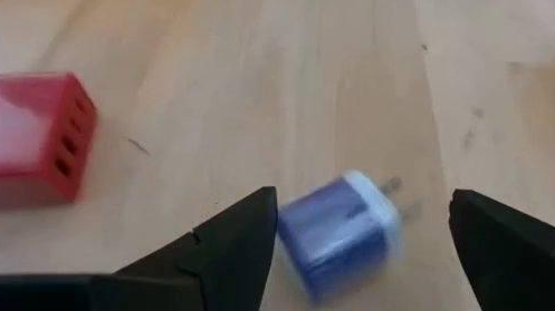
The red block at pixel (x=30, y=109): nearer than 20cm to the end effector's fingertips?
Yes.

